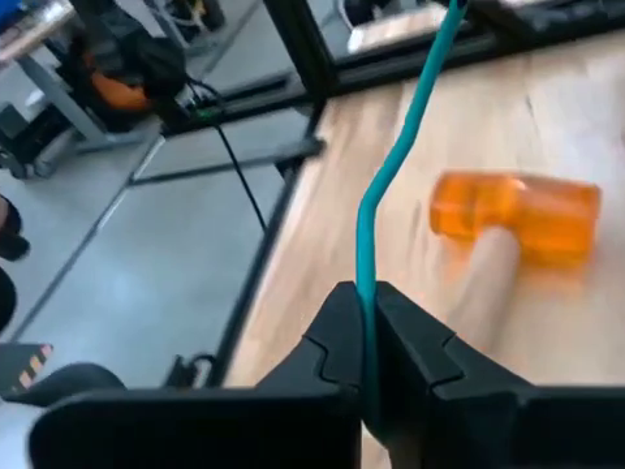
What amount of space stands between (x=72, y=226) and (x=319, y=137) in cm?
232.6

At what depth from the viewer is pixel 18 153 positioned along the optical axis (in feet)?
9.431

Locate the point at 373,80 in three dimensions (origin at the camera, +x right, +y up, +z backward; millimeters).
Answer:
(72, 184, -498)

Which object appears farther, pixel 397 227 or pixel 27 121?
pixel 27 121

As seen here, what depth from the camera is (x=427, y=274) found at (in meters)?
0.302

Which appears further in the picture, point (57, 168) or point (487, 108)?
point (57, 168)

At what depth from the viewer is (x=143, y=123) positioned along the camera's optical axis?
292.0cm

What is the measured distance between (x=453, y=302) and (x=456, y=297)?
1.5 cm

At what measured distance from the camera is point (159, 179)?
7.605 feet

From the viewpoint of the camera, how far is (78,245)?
218.4 centimetres

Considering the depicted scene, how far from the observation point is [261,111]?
0.569 meters

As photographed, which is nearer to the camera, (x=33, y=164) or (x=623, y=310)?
(x=623, y=310)

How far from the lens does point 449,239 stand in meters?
0.314

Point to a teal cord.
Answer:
[382, 181]

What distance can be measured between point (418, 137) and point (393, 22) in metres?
0.265

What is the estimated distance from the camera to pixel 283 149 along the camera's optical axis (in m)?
0.486

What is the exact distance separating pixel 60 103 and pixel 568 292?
124.82 inches

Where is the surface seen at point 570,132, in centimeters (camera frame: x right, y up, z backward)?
(21.0, 8.3, -33.5)
